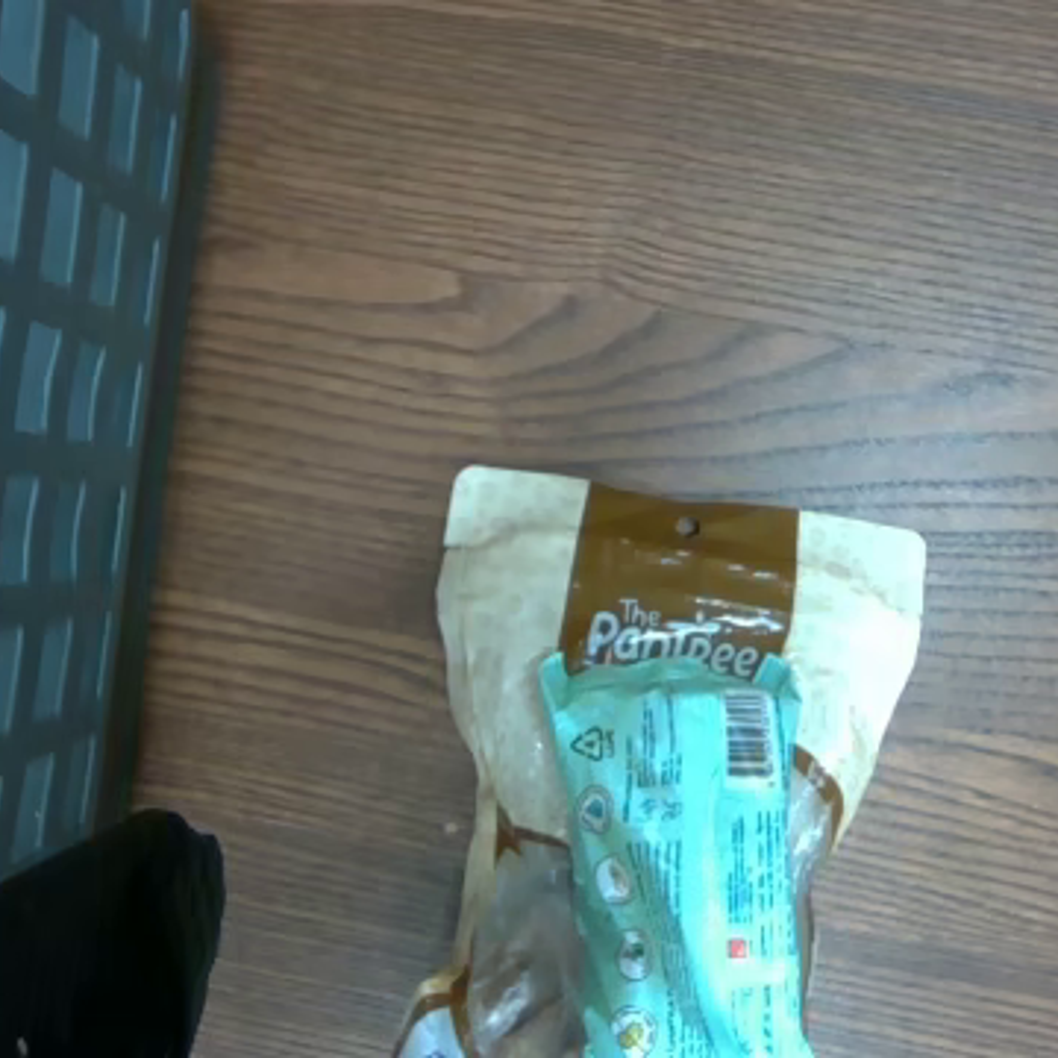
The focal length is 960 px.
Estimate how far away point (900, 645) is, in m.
0.305
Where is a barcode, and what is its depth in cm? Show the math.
Pixel: (750, 703)
Edge pixels: (747, 692), (747, 777)
Span in the image = 777 − 692 = 85 px
Actual span ≈ 2.4 cm
Depth = focal length × actual span / span in the image = 960 × 2.4 / 85 = 27.1 cm
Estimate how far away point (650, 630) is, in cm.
28.7
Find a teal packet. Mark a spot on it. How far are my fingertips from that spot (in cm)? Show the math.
Where the fingertips would meet: pixel (654, 869), depth ≈ 9.5 cm
Teal packet: pixel (671, 730), depth ≈ 26.7 cm
Forward = object depth − fingertip depth = 26.7 − 9.5 = 17.2 cm
Right of the fingertips ≈ 0.3 cm
Down from the fingertips ≈ 2.2 cm
Total distance = √(forward² + right² + down²) = √(17.2² + 0.3² + 2.2²) = 17.3 cm
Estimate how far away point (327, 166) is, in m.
0.321
